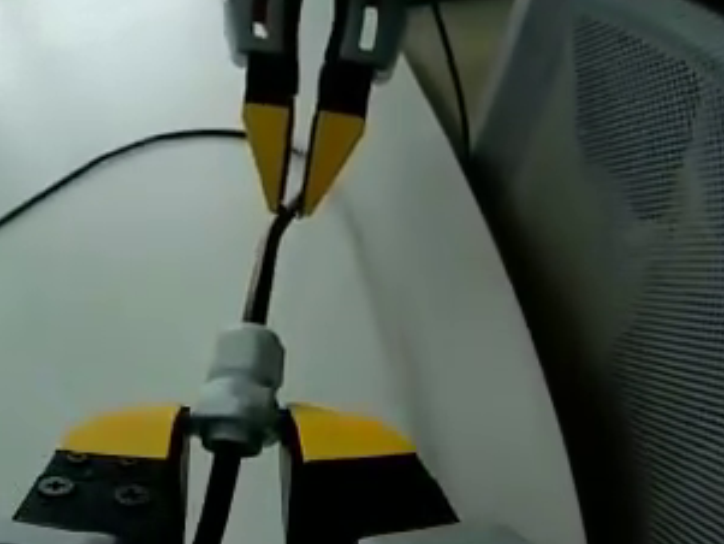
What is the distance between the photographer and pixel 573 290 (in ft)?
0.951

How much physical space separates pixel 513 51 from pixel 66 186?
1.354 ft

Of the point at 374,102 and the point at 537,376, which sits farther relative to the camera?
the point at 374,102

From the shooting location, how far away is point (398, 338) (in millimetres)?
287

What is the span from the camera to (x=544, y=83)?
11.84 inches

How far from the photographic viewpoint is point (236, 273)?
1.086ft

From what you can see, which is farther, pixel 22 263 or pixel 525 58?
pixel 22 263

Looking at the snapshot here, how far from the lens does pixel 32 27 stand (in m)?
0.852

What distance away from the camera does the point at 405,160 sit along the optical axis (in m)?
0.385

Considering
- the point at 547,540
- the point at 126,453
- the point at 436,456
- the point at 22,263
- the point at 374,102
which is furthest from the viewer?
the point at 374,102

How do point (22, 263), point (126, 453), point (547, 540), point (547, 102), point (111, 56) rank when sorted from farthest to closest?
point (111, 56), point (22, 263), point (547, 102), point (547, 540), point (126, 453)

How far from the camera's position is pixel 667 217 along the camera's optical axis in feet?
0.756

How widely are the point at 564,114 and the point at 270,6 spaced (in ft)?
0.644

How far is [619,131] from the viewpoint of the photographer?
255 mm

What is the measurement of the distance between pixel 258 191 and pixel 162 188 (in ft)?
0.294

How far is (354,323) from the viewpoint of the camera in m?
0.297

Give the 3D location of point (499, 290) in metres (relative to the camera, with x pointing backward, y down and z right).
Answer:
(-0.300, 0.013, 0.083)

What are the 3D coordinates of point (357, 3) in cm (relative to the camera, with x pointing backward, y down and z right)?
(-19.1, -11.0, 0.2)

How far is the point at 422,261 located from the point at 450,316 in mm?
45

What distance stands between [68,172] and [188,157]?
139mm

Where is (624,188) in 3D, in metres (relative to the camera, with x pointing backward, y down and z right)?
(-0.256, -0.038, 0.150)

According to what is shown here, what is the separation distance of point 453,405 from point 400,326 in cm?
5.9

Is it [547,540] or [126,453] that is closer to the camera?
[126,453]
